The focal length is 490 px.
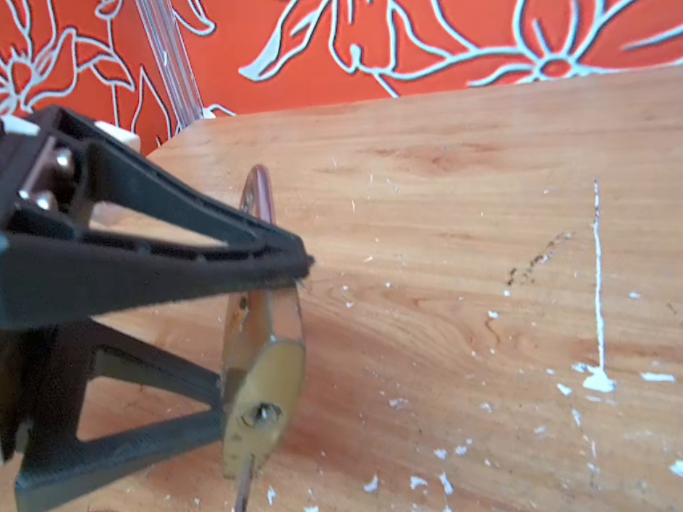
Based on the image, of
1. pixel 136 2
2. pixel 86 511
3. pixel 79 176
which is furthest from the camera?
pixel 136 2

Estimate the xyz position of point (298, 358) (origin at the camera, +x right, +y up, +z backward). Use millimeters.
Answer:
(-11, -24, -120)

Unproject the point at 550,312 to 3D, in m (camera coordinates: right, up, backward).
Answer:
(0.102, -0.029, -0.285)

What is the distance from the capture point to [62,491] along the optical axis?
124mm

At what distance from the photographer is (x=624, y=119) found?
44.3 centimetres

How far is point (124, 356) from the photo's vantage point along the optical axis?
16.4 cm

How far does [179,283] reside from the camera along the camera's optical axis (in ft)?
0.352

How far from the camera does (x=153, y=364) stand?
166 millimetres

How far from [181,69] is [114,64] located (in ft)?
0.373

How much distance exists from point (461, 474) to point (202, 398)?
115 millimetres

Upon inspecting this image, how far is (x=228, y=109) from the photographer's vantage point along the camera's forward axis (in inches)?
30.25

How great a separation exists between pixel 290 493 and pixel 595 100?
411mm

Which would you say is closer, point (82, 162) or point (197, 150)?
point (82, 162)

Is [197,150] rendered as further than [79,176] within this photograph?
Yes

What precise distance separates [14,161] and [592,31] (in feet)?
1.835

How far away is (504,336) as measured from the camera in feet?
0.909

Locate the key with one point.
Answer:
(241, 497)

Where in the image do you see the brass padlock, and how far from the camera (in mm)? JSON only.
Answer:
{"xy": [262, 388], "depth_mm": 122}

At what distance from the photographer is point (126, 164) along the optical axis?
0.416ft
